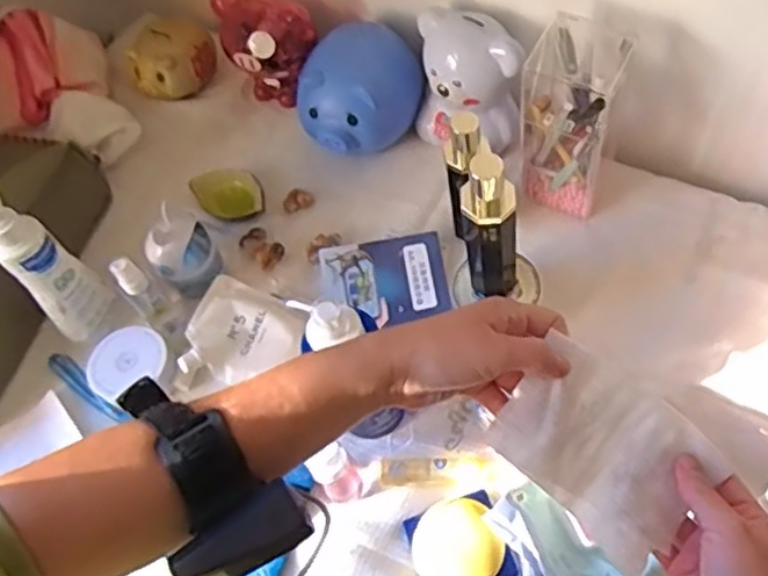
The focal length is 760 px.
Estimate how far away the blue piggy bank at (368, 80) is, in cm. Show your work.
Endpoints: (360, 20), (360, 156)
Physical span ~ 16.2 cm
Span in pixels = 156 - 20 = 136 px
Distance = focal length * physical span / span in pixels = 760 * 16.2 / 136 = 90.5 cm
